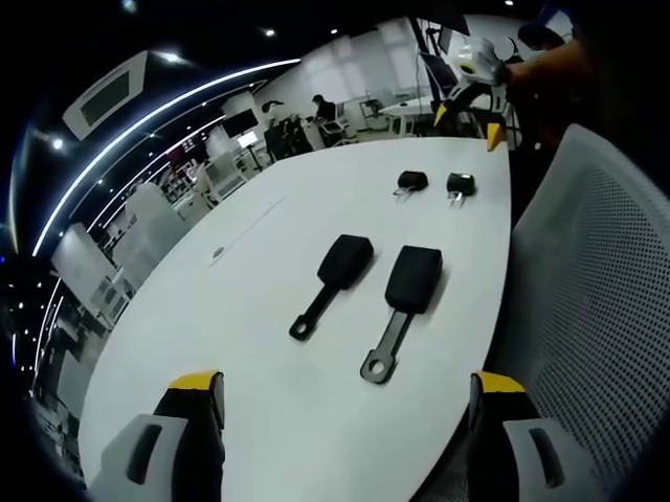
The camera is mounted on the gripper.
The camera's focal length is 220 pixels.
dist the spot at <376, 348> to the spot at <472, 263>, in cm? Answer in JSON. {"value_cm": 15.6}
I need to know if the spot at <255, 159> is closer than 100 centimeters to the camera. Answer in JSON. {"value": false}
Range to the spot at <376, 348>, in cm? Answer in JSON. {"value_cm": 21.0}
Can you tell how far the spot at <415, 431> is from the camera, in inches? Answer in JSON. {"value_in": 5.7}
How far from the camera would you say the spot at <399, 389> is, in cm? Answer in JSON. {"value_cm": 17.7}
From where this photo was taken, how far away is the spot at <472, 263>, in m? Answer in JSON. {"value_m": 0.243}
